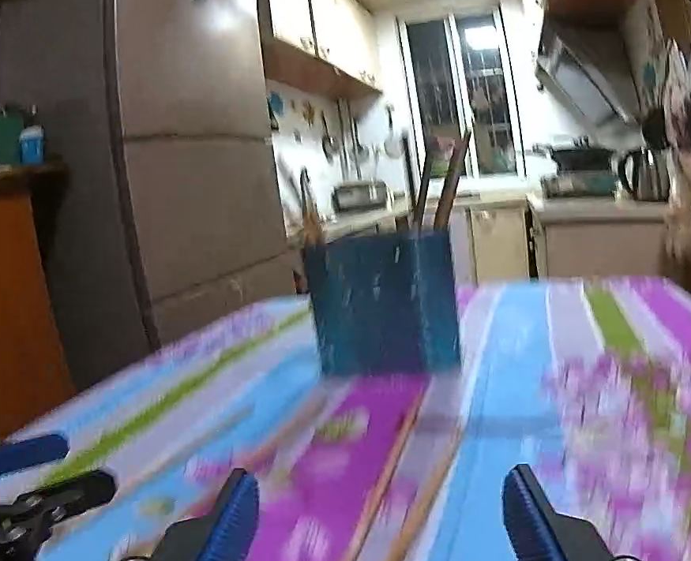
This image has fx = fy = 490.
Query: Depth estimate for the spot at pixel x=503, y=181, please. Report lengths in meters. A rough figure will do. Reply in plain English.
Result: From the viewpoint of this photo, the spot at pixel x=503, y=181 is 3.4 metres away.
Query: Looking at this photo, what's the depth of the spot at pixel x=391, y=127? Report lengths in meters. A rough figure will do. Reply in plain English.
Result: The spot at pixel x=391, y=127 sits 3.5 metres from the camera.
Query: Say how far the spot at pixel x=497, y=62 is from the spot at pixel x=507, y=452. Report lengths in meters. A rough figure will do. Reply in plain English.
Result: Between the spot at pixel x=497, y=62 and the spot at pixel x=507, y=452, the distance is 3.6 metres.
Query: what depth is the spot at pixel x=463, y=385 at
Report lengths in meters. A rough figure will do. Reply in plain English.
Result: The spot at pixel x=463, y=385 lies at roughly 0.4 metres from the camera.
